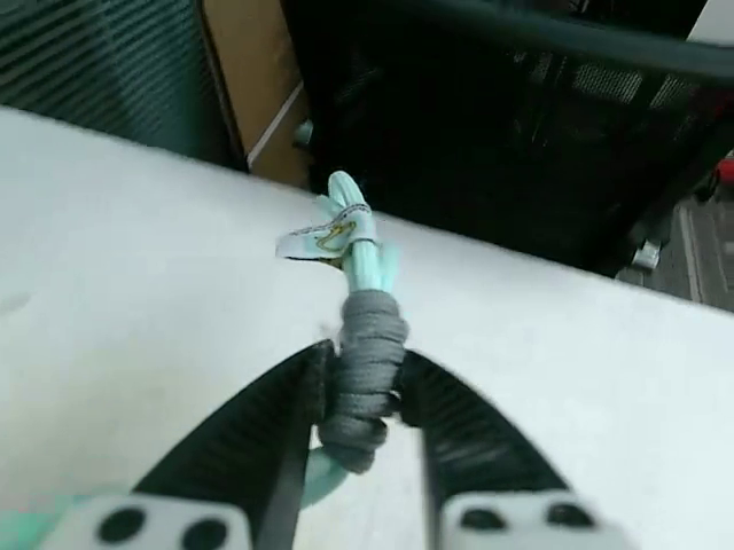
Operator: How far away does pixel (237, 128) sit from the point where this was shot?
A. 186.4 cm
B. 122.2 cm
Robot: B. 122.2 cm
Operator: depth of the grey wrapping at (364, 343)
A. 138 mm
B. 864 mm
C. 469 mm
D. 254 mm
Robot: A. 138 mm
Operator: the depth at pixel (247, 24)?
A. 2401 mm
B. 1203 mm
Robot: B. 1203 mm
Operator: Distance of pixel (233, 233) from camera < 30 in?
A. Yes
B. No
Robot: A. Yes
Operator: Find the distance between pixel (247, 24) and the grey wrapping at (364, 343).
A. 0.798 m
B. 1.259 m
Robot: B. 1.259 m
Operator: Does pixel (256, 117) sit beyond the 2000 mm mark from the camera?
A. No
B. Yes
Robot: A. No
